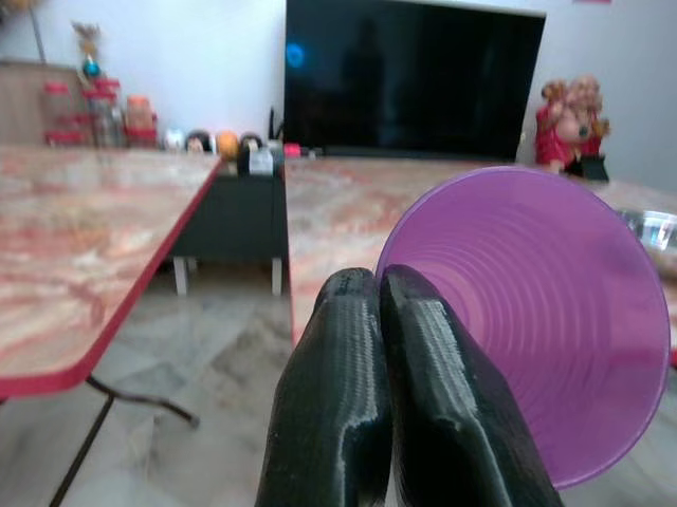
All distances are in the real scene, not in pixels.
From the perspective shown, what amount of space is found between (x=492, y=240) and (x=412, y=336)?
0.263ft

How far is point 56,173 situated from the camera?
0.817 m

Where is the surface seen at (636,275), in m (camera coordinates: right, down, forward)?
(0.075, 0.005, 0.108)

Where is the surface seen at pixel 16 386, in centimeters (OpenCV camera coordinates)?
(-22.0, 8.9, 29.0)

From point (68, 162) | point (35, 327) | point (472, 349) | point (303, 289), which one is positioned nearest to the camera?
point (472, 349)

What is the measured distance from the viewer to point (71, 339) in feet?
1.080

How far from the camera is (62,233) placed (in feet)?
1.709

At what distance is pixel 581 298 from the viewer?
4.84 inches

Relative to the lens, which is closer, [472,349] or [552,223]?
[472,349]

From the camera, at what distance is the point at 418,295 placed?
0.077 metres

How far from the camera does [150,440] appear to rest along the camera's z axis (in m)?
1.128

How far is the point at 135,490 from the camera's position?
98.3cm

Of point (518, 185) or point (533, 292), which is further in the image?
point (533, 292)

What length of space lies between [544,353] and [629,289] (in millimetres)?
33

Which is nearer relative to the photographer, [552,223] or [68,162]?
[552,223]

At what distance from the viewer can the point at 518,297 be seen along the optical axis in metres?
0.141

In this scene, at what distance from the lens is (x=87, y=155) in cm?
95.3

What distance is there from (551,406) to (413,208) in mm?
69

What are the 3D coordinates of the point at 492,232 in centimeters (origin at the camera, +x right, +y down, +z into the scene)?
(4.7, -0.7, 13.4)

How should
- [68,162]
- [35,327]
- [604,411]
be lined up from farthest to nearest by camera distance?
1. [68,162]
2. [35,327]
3. [604,411]

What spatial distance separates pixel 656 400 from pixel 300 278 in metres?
0.368

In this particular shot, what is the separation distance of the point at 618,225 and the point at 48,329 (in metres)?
0.386

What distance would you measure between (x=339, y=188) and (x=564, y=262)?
0.708 m
